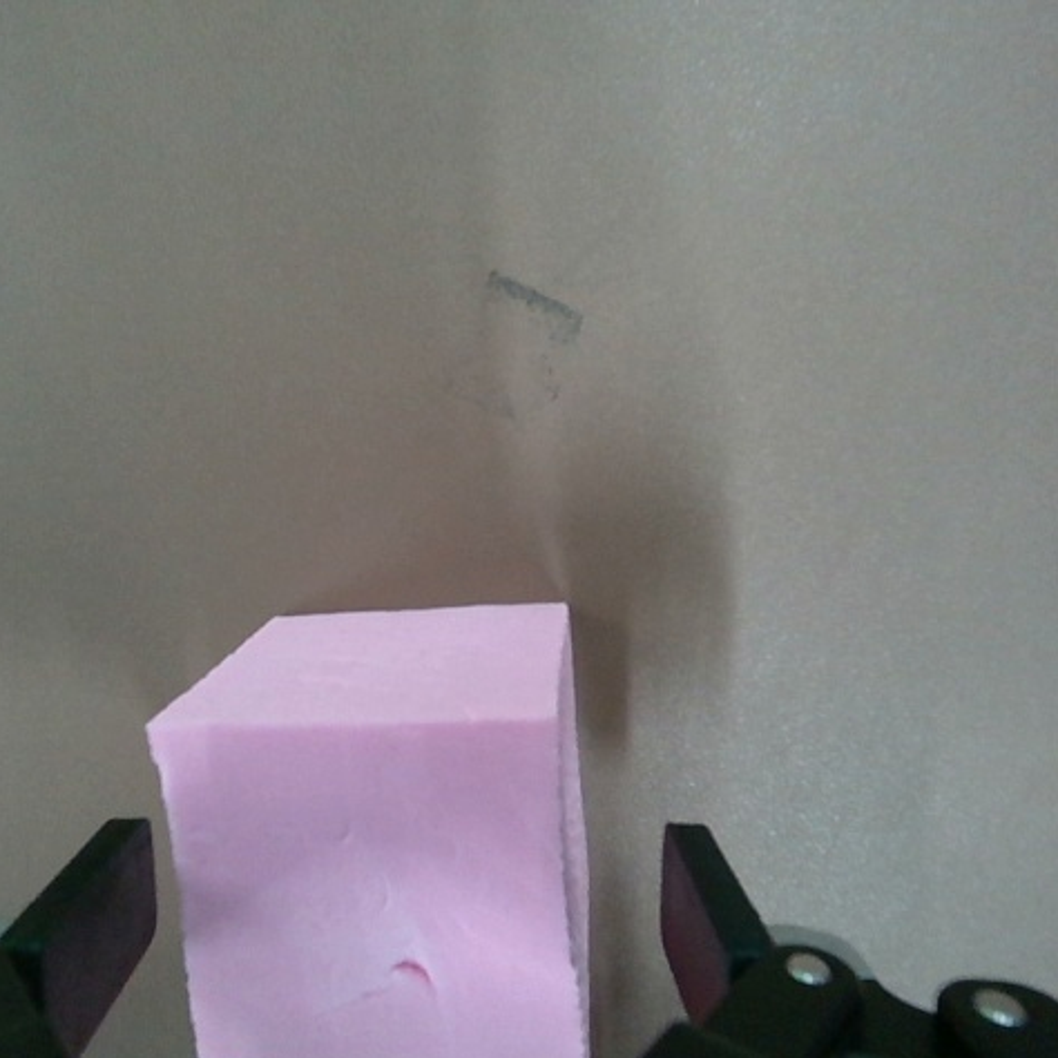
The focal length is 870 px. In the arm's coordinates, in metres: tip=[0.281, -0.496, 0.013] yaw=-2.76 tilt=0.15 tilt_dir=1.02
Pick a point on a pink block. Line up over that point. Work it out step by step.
Pink block: pixel (380, 784)
Where the gripper would land: (408, 872)
Error right in the image ≈ 0.004 m
Error up in the image ≈ 0.037 m
Image right, in the arm's axes = (cos(yaw), sin(yaw)) = (cos(-2.76), sin(-2.76)) = (-0.928, -0.372)
Image up, in the arm's axes = (-sin(yaw), cos(yaw)) = (0.372, -0.928)
Move = error right * image right + error up * image up = 0.004 * (-0.928, -0.372) + 0.037 * (0.372, -0.928) = (0.010, -0.036) m
Goal = tip + move = (0.281, -0.496) + (0.010, -0.036) = (0.291, -0.532) m
Length of the move = sqrt(0.010^2 + (-0.036)^2) = 0.037 m
Lined up before the move (within 0.02 m)? 0.037 >= 0.02, so no
